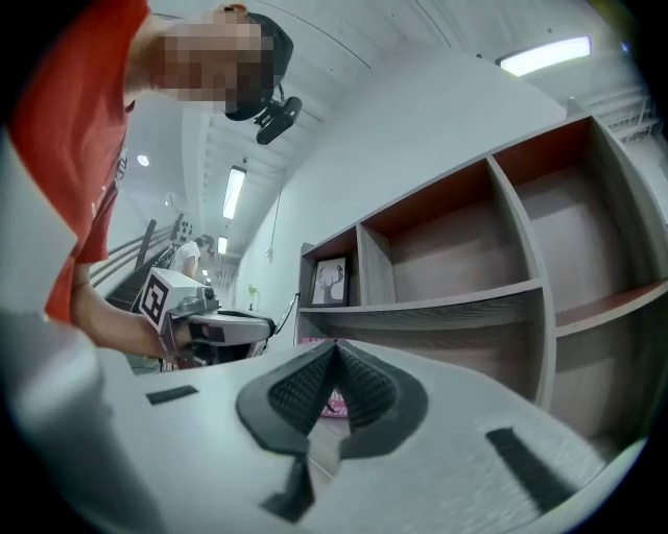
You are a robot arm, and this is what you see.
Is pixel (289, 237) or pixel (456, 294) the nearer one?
pixel (456, 294)

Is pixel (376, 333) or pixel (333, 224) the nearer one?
pixel (376, 333)

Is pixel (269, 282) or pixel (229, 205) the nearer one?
pixel (269, 282)

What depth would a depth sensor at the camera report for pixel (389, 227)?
15.9 in

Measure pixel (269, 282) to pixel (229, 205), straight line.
64.0 in

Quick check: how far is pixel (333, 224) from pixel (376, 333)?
20.5 in

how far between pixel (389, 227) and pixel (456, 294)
9.1 in

